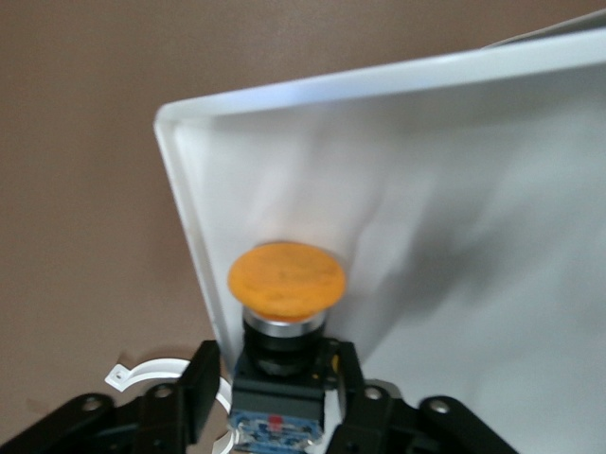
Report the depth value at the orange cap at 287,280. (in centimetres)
12.6 centimetres.
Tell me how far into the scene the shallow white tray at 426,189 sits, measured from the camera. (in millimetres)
126 millimetres.
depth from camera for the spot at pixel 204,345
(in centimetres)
14.7 centimetres.
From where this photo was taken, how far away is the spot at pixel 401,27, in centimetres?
29.1 centimetres.
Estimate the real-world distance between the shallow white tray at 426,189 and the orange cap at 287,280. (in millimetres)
57 millimetres.
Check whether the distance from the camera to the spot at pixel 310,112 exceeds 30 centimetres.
No.
